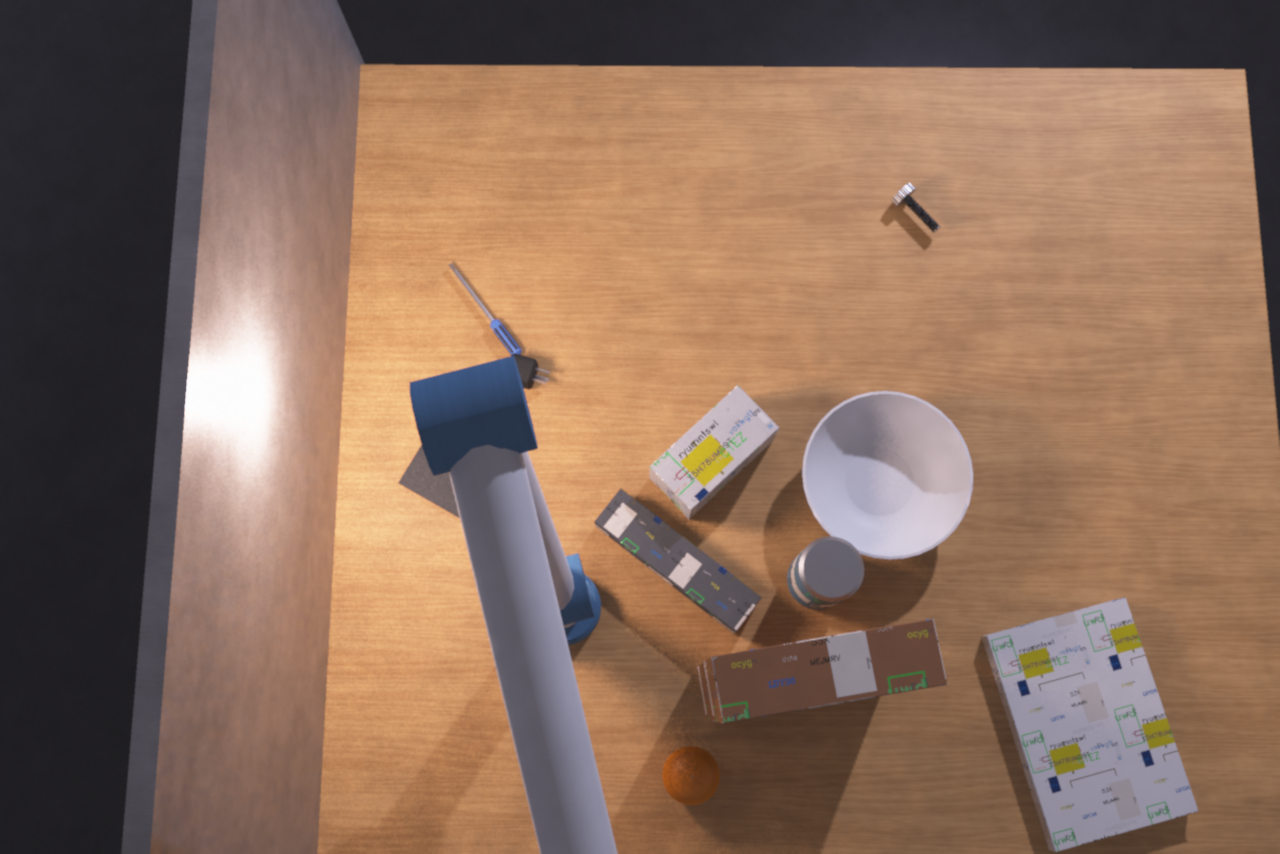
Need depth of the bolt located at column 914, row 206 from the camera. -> 5 feet
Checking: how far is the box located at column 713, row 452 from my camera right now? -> 5 feet
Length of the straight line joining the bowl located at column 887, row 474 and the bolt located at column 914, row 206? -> 1 foot
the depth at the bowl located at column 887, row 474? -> 5 feet
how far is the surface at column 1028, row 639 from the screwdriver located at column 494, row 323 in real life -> 2 feet
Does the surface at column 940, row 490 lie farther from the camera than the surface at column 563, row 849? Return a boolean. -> True
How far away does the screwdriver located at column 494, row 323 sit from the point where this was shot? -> 5 feet
